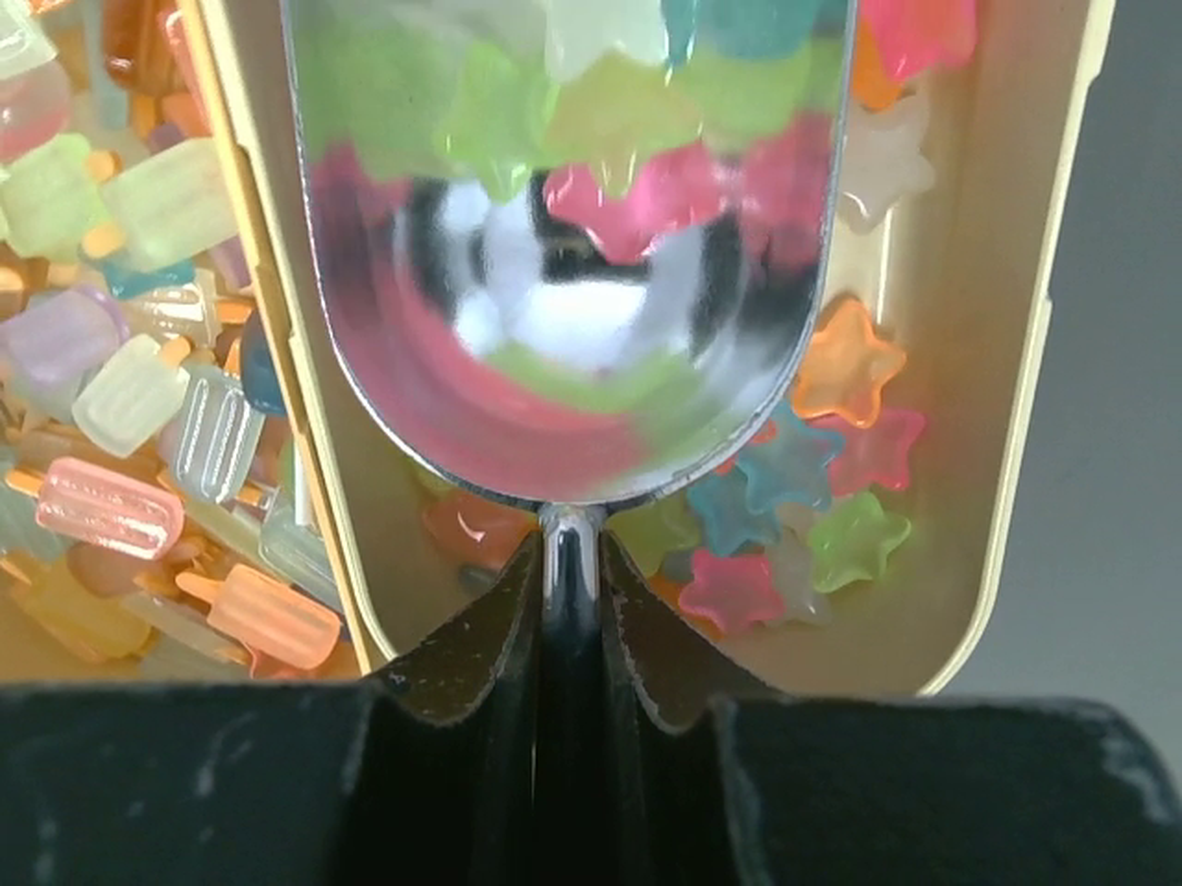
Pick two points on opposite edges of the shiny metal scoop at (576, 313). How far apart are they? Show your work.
Physical size ≈ 6.7 cm
Edge pixels: (325, 313), (815, 313)
Size in pixels = 815 - 325 = 490 px
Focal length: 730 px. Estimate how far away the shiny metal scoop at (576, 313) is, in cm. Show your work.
Depth = focal length × physical size / size in pixels = 730 × 6.7 / 490 = 10.0 cm
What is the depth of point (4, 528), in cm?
15.4
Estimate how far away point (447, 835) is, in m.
0.053
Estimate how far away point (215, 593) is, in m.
0.157
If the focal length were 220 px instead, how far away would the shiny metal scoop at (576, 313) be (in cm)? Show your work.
Depth = focal length × physical size / size in pixels = 220 × 6.7 / 490 = 3.0 cm
